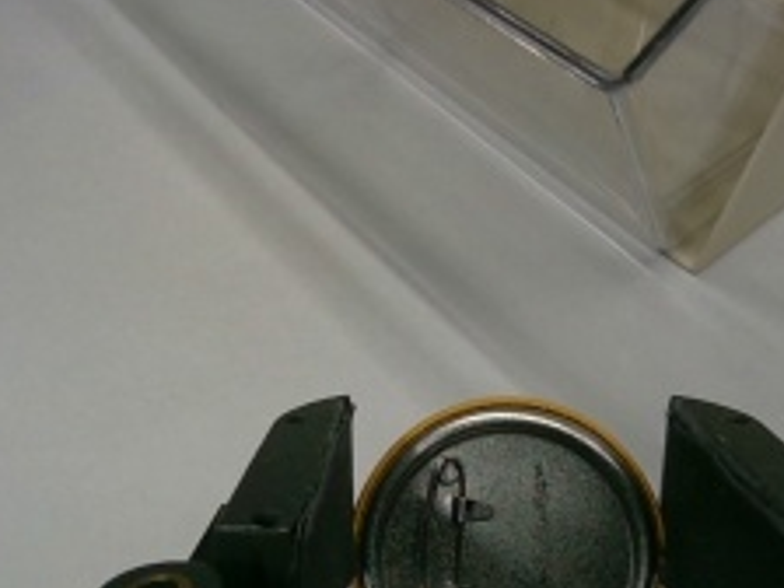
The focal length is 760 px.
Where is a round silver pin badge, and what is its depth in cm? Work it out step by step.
Position in the image: (509, 519)
Edge pixels: (362, 556), (659, 556)
Size in pixels = 659 - 362 = 297 px
Physical size ≈ 3.5 cm
Depth = focal length * physical size / size in pixels = 760 * 3.5 / 297 = 9.0 cm
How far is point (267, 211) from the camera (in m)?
0.22
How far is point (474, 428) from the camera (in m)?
0.09
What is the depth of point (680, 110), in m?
0.15
